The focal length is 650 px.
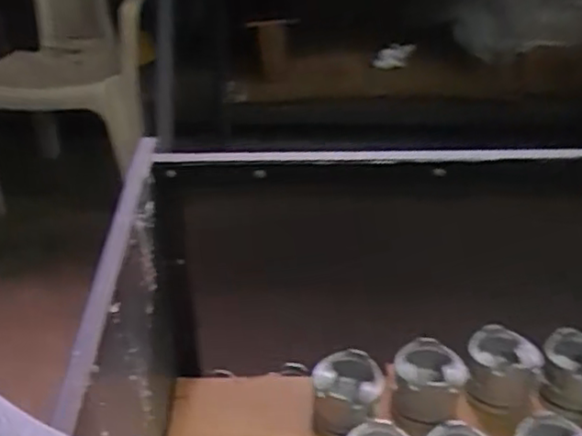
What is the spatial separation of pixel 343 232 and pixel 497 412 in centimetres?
35.2

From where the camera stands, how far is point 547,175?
0.843 meters

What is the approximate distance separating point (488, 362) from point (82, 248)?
1460 millimetres

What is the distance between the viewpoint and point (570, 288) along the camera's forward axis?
0.953 meters

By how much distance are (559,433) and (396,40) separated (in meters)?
1.728

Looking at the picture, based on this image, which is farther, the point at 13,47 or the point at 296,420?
the point at 13,47

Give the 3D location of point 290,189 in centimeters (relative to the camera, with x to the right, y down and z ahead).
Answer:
(-0.3, -3.6, 85.0)

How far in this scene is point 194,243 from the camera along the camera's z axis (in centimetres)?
89.0

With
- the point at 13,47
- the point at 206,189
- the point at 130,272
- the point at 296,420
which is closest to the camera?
the point at 130,272

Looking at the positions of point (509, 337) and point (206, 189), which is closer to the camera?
point (206, 189)

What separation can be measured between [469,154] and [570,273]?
24.0 centimetres

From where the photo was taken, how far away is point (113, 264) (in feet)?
2.117

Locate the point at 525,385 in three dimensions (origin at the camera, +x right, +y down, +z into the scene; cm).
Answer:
(32.0, 23.3, 92.0)

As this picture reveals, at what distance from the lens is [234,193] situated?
849 mm

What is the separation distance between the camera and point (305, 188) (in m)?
0.853

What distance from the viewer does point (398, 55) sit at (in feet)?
7.791

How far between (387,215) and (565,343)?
13.84 inches

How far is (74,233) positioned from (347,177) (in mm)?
1439

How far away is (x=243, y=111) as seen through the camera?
227.3 centimetres

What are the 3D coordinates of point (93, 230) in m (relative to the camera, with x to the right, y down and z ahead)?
(-0.643, 0.041, 2.043)

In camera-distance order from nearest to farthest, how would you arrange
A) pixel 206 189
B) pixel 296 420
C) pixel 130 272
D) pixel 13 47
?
pixel 130 272 < pixel 206 189 < pixel 296 420 < pixel 13 47

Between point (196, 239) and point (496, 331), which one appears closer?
point (196, 239)

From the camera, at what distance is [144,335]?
76.9cm
